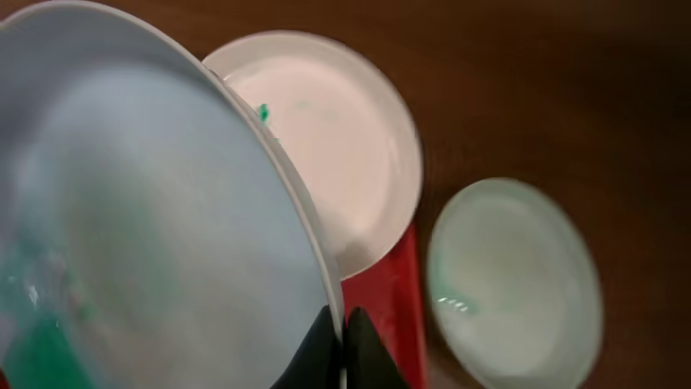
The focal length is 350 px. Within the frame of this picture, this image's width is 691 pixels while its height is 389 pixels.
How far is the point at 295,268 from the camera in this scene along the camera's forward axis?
0.353ft

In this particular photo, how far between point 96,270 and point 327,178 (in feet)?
0.551

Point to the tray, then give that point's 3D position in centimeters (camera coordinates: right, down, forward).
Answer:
(384, 311), at (3.2, 9.0, 26.7)

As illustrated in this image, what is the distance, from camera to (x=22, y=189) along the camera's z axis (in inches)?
5.70

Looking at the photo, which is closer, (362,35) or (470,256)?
(470,256)

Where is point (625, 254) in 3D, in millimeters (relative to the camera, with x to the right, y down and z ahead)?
(326, 71, 399)

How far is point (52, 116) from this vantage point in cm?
13.2

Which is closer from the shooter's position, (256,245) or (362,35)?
(256,245)

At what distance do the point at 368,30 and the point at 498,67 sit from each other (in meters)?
0.175

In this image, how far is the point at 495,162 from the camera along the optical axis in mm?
370

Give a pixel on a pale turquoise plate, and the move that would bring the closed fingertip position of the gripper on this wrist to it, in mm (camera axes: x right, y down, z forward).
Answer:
(141,216), offset (-74, -26, 33)

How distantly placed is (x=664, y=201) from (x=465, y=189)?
1.139ft

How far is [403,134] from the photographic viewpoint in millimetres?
283

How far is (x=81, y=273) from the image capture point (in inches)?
5.70

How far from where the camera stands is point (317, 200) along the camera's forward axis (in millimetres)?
270

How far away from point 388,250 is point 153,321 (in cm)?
16.3

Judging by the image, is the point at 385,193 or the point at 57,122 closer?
the point at 57,122

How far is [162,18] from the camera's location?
0.927ft

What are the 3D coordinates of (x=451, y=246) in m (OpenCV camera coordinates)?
(0.096, 0.047, 0.307)
